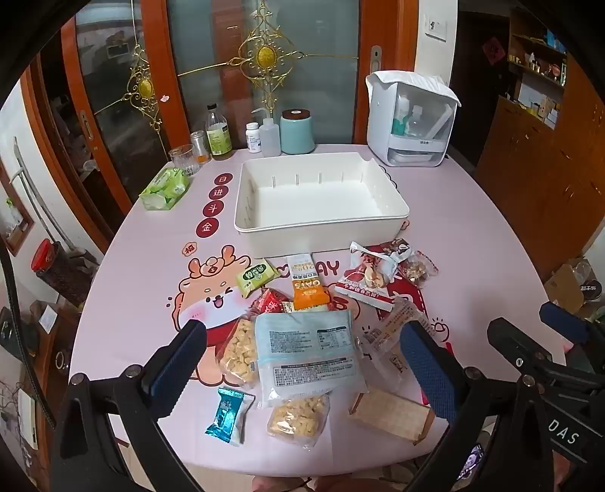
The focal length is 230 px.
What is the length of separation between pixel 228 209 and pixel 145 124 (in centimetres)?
60.3

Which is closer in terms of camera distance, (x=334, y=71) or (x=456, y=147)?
(x=334, y=71)

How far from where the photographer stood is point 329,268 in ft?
1.378

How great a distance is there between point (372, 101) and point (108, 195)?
134.8 centimetres

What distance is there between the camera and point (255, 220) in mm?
503

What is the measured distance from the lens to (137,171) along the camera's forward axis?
0.807 meters

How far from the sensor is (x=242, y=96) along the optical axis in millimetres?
623

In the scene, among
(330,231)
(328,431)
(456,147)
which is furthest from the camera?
(456,147)

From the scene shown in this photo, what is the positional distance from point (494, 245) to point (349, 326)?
46.8 cm

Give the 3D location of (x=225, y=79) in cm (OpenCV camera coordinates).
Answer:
(-24.4, -57.4, 56.4)

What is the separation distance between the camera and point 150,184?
21.07 inches

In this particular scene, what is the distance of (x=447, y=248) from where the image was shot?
0.443 metres

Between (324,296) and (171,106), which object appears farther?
(171,106)

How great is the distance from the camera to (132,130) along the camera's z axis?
25.76 inches

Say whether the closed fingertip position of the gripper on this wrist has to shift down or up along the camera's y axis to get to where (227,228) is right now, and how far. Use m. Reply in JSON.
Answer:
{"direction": "up", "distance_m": 0.097}

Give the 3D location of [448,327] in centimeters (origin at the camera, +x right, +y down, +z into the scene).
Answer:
(25.8, 12.3, 33.4)

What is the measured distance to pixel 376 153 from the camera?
2.168 ft

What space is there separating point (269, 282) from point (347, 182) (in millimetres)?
349

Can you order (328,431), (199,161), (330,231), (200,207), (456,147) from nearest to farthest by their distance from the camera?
(328,431), (330,231), (200,207), (199,161), (456,147)

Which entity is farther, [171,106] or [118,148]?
[118,148]

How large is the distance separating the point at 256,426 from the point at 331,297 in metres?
0.239

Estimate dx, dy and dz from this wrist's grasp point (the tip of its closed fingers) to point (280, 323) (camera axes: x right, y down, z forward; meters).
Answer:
(-0.026, 0.053, 0.171)

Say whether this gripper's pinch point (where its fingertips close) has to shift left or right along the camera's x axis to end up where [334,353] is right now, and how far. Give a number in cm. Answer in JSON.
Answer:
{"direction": "right", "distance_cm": 4.5}

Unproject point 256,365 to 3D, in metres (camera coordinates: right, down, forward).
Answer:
(-0.060, 0.148, 0.289)

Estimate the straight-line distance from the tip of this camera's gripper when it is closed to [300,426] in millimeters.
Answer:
205

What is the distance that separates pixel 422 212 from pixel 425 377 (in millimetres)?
529

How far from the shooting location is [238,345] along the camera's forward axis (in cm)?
30.5
